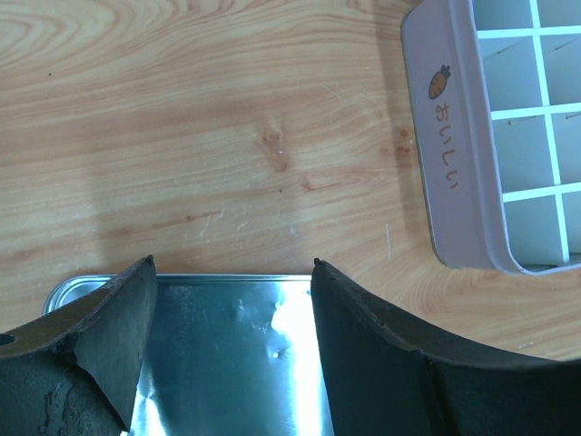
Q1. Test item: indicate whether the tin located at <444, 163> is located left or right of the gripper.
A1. right

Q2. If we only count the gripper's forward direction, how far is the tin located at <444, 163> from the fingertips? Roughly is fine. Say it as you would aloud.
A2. ten centimetres

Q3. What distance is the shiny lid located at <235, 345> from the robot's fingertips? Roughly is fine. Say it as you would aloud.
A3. ten centimetres

